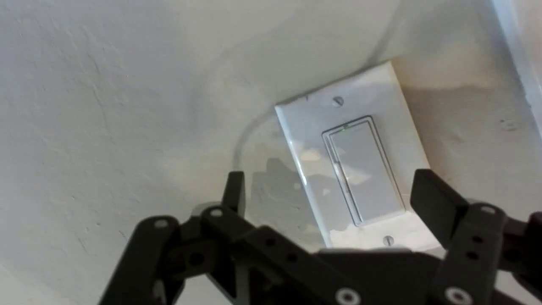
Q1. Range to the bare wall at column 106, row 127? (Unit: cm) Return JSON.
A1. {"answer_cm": 24}

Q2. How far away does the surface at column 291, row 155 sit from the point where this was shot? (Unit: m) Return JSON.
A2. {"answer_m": 0.21}

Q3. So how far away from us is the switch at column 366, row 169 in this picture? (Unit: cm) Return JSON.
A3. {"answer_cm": 20}

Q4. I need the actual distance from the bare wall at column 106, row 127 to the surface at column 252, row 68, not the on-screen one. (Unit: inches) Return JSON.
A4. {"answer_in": 5}

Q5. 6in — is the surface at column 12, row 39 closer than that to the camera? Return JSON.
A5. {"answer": false}

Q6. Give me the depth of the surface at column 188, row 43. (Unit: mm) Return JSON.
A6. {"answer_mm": 220}

